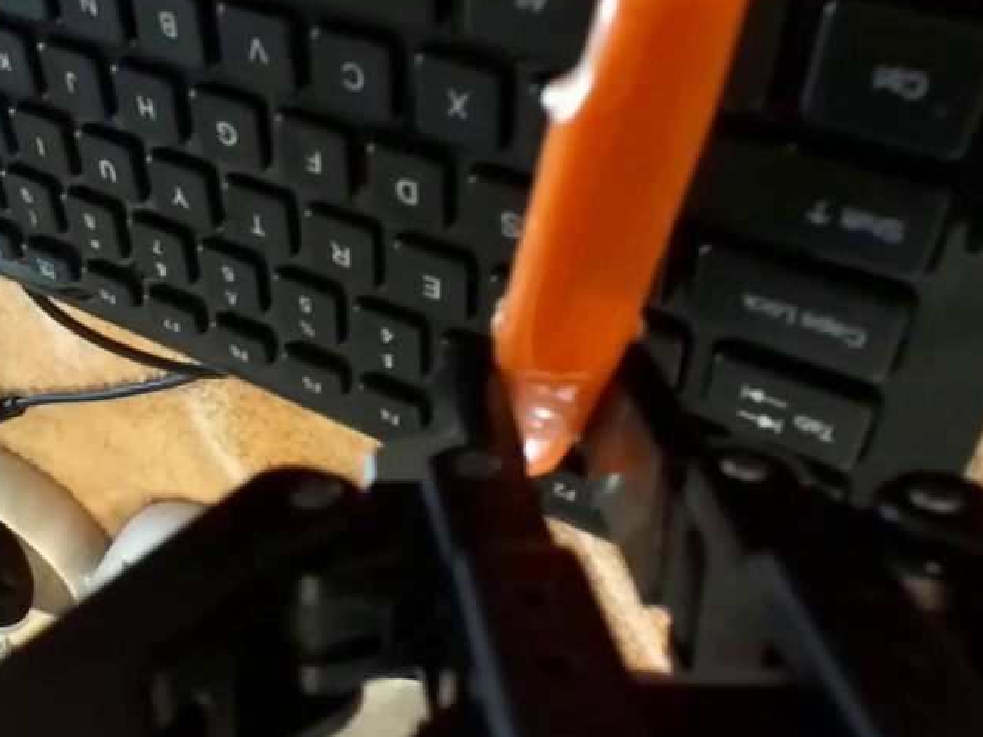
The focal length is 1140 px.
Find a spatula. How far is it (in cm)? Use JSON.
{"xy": [631, 124], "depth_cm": 12.5}
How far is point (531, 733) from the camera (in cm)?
7.9
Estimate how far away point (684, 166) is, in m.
0.129
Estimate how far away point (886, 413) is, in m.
0.165
